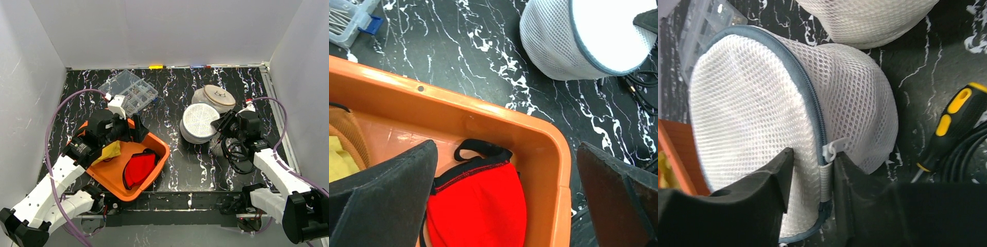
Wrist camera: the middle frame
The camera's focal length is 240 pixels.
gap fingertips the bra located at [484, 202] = 18.8 cm
